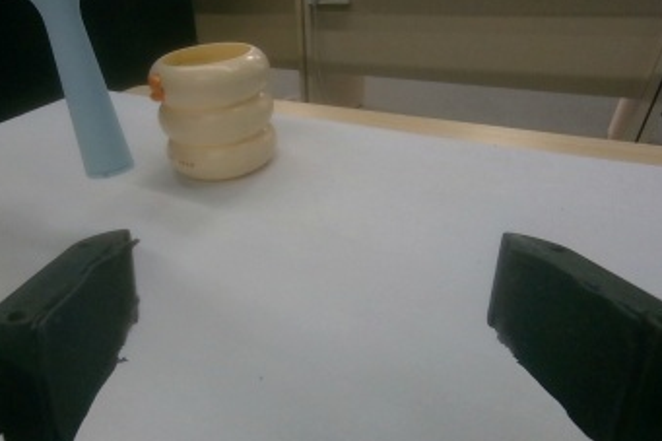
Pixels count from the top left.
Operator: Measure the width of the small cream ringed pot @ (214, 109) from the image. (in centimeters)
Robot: roughly 9.6 centimeters
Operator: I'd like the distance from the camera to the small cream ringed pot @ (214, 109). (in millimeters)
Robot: roughly 339 millimeters
